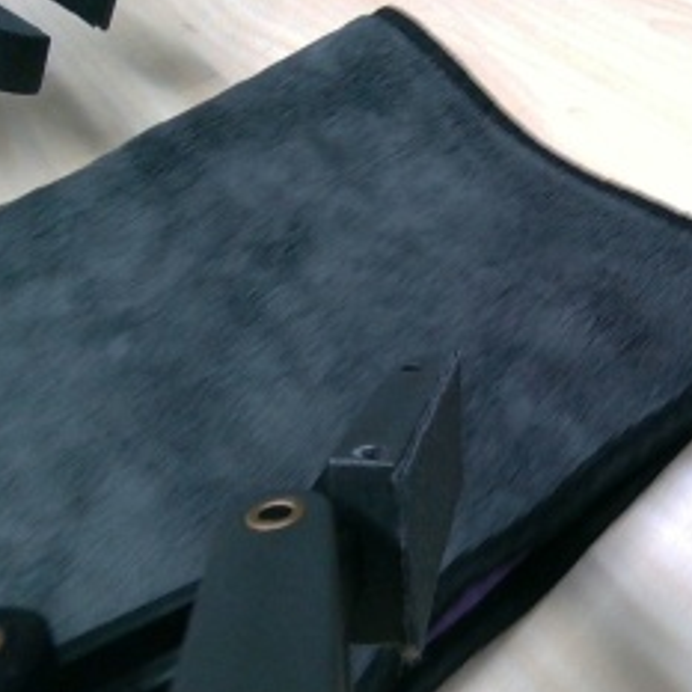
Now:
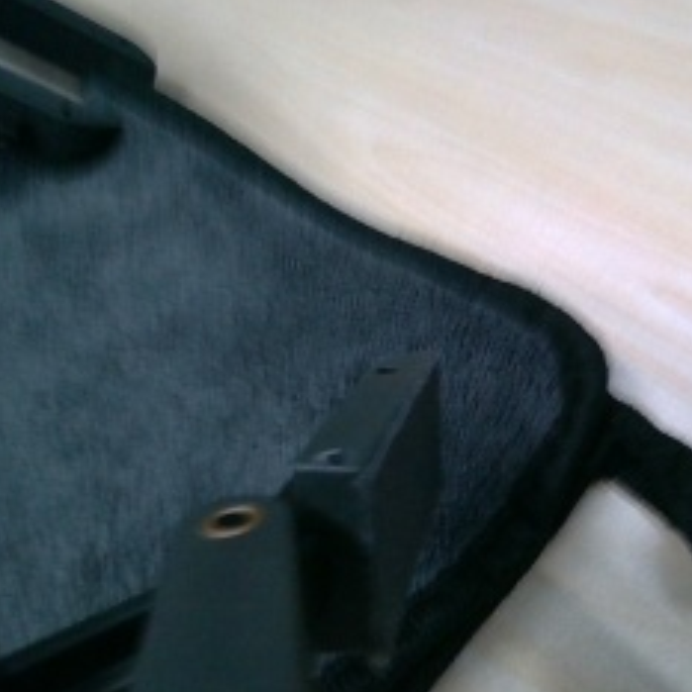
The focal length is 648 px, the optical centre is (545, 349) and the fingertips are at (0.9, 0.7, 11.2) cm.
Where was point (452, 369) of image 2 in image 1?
[667, 276]
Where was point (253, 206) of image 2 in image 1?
[495, 142]
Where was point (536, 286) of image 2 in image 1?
out of view
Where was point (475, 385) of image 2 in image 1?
[685, 289]
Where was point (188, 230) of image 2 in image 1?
[445, 152]
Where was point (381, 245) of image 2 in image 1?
[603, 183]
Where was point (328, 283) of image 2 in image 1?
[565, 205]
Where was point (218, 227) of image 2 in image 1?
[469, 154]
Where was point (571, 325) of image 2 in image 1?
out of view
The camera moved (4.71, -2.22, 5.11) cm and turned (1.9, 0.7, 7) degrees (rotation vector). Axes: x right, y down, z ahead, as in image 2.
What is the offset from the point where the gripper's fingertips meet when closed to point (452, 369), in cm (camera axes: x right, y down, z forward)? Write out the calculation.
In image 1: (667, 276)
Lens distortion: small
With the camera's turn undone = (667, 276) rotated by (-1.9, -0.7, -7) degrees = (650, 284)
Parallax in x = 650 - 452 = 198 px
Pixels from centre = 650 - 545 = 105 px
Depth = (focal length · move right - pixels from centre · move ahead) / parallax = (648 · 4.71 - 105 · 5.11) / 198 = (3052.08 - 536.55) / 198 = 2515.53 / 198 = 12.7 cm
Right of the camera = (x - centre x) · depth / focal length = (452 - 545) · 12.7 / 648 = -1.8 cm
Down from the camera = (y - centre y) · depth / focal length = (369 - 349) · 12.7 / 648 = 0.4 cm
Offset = (right, down, depth) - fingertips = (-1.8, 0.4, 12.7) - (0.9, 0.7, 11.2) = (-2.7, -0.3, 1.5) cm
Is that point where the fingertips would close? maybe
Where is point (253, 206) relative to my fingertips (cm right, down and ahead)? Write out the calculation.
In image 1: (495, 142)
Lens distortion: small
With the camera's turn undone = (495, 142) rotated by (-1.9, -0.7, -7) degrees = (464, 173)
Parallax in x = 464 - 253 = 211 px
Pixels from centre = 464 - 545 = -81 px
Depth = (focal length · move right - pixels from centre · move ahead) / parallax = (648 · 4.71 - (-81) · 5.11) / 211 = (3052.08 - (-413.91)) / 211 = 3465.99 / 211 = 16.4 cm
Right of the camera = (x - centre x) · depth / focal length = (253 - 545) · 16.4 / 648 = -7.4 cm
Down from the camera = (y - centre y) · depth / focal length = (206 - 349) · 16.4 / 648 = -3.6 cm
Offset = (right, down, depth) - fingertips = (-7.4, -3.6, 16.4) - (0.9, 0.7, 11.2) = (-8.3, -4.3, 5.2) cm
Is that point where the fingertips would close? no
